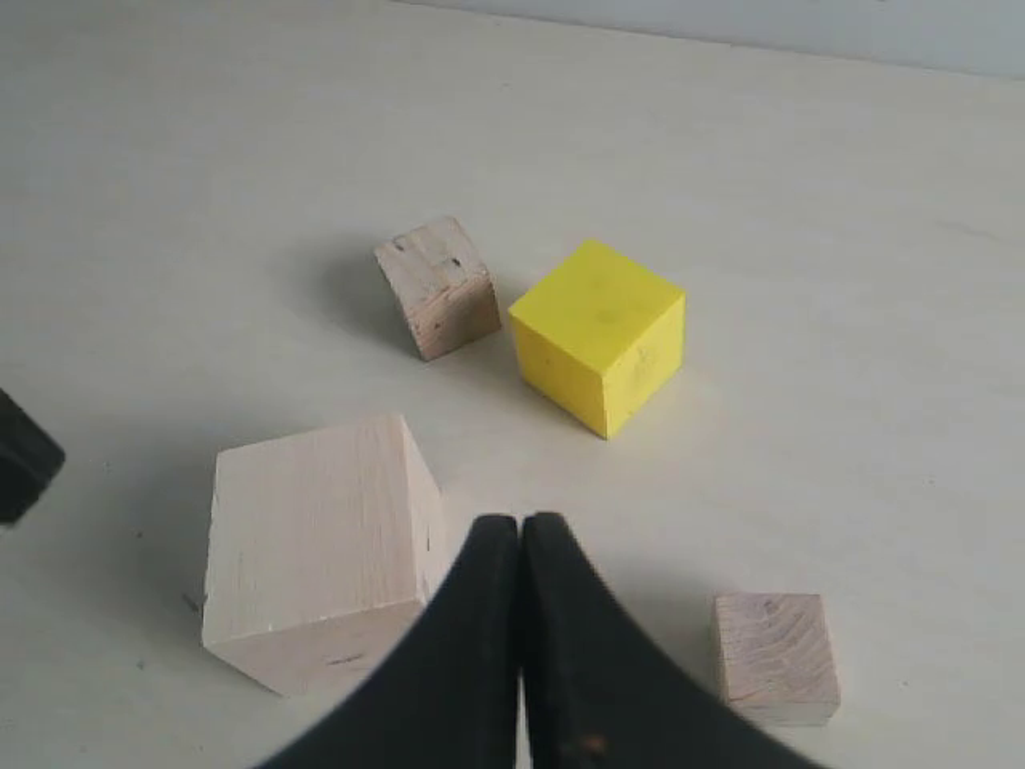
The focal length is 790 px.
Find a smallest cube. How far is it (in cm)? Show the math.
Position in the image: (777, 672)
Edges: (777, 595), (777, 724)
Apparent span = 724 - 595 = 129 px
Physical span: about 4.8 cm
Depth = focal length * physical span / apparent span = 790 * 4.8 / 129 = 29.4 cm
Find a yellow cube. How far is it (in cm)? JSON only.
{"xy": [599, 327], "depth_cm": 36.1}
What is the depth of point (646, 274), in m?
0.375
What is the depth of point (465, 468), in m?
0.399
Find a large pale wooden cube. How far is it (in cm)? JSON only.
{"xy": [329, 561], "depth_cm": 29.3}
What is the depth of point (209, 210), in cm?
54.7
